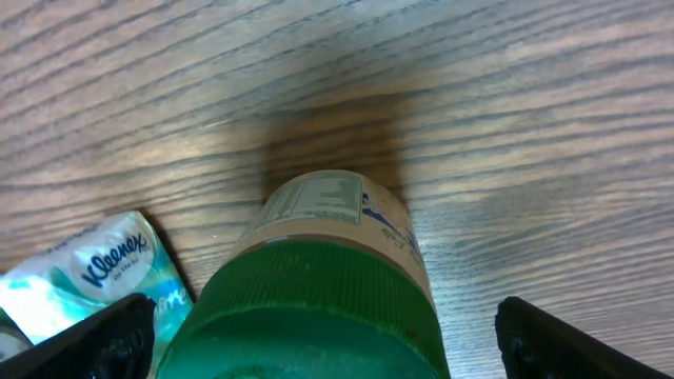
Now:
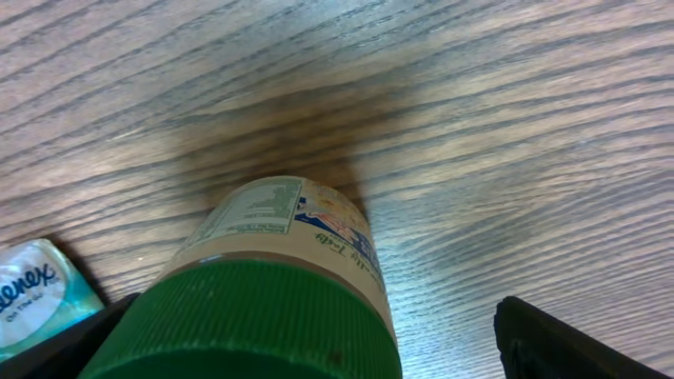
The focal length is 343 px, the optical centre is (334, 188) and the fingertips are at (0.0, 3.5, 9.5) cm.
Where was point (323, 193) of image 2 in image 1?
[380, 191]
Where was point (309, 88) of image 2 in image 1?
[387, 93]
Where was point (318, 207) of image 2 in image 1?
[378, 204]
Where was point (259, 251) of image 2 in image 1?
[339, 236]
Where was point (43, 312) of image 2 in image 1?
[138, 275]
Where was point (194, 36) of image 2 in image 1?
[287, 39]
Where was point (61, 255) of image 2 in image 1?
[150, 227]
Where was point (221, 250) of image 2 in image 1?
[305, 230]
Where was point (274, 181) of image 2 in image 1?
[337, 174]
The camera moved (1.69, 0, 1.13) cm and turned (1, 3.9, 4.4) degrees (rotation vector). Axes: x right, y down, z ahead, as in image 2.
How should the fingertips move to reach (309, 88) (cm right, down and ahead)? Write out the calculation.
Same point in image 1: (387, 93)
Lens distortion: small
Without the rotation = (387, 93) rotated by (-1, -3.9, -4.4) degrees = (356, 97)
Disparity in x = 356 - 309 = 47 px
Pixels from centre = 356 - 334 = 22 px
Depth = (focal length * move right - pixels from centre * move ahead) / disparity = (343 * 1.69 - 22 * 1.13) / 47 = (579.67 - 24.86) / 47 = 554.81 / 47 = 11.8 cm
Right of the camera = (x - centre x) * depth / focal length = (309 - 334) * 11.8 / 343 = -0.9 cm
Down from the camera = (y - centre y) * depth / focal length = (88 - 188) * 11.8 / 343 = -3.4 cm
From the fingertips = (right, down, depth) - fingertips = (-0.9, -3.4, 11.8) - (0.0, 3.5, 9.5) = (-0.9, -6.9, 2.3) cm
Would closing now pinch that exact spot? no
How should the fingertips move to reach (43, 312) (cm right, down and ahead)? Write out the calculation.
Same point in image 1: (138, 275)
Lens distortion: small
Without the rotation = (138, 275) rotated by (-1, -3.9, -4.4) degrees = (113, 302)
Disparity in x = 113 - 43 = 70 px
Pixels from centre = 113 - 334 = -221 px
Depth = (focal length * move right - pixels from centre * move ahead) / disparity = (343 * 1.69 - (-221) * 1.13) / 70 = (579.67 - (-249.73)) / 70 = 829.4 / 70 = 11.8 cm
Right of the camera = (x - centre x) * depth / focal length = (43 - 334) * 11.8 / 343 = -10.0 cm
Down from the camera = (y - centre y) * depth / focal length = (312 - 188) * 11.8 / 343 = 4.3 cm
From the fingertips = (right, down, depth) - fingertips = (-10.0, 4.3, 11.8) - (0.0, 3.5, 9.5) = (-10.0, 0.8, 2.3) cm
Would closing now pinch that exact spot? no
